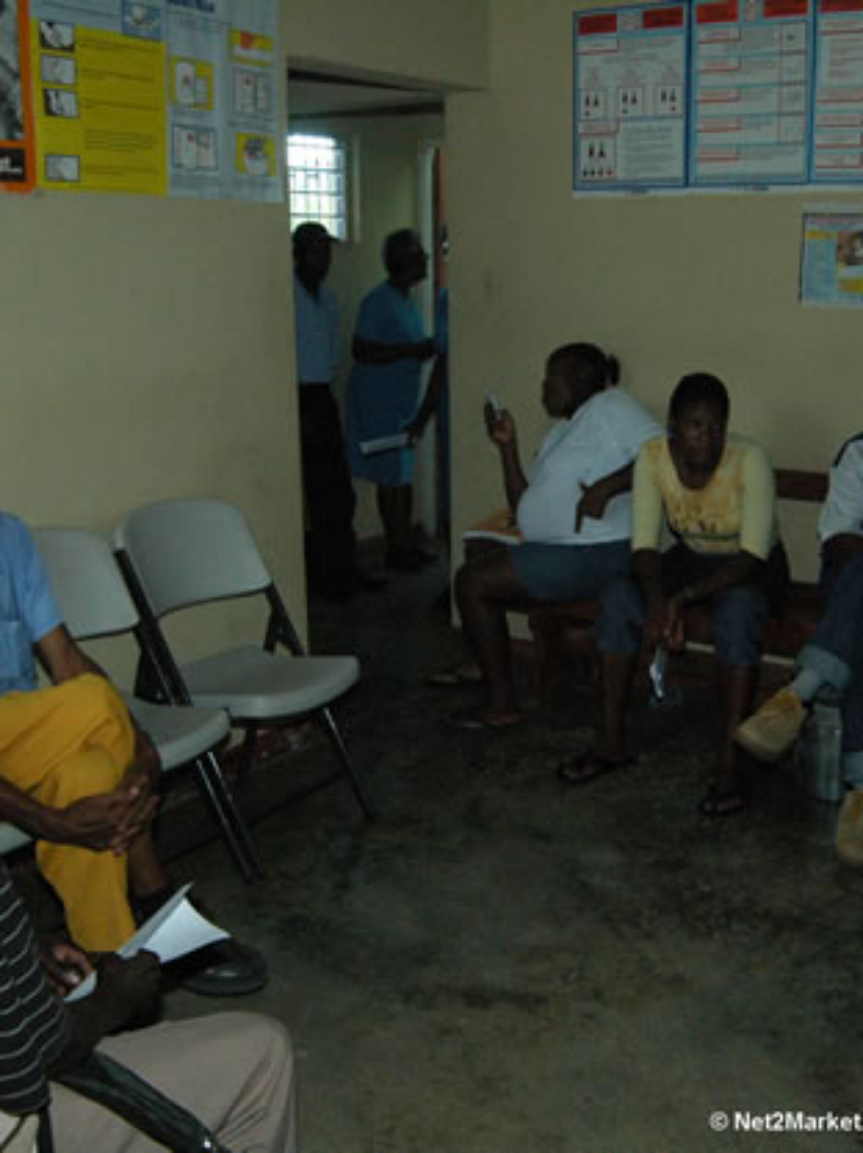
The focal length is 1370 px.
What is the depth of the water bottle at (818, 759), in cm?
417.6
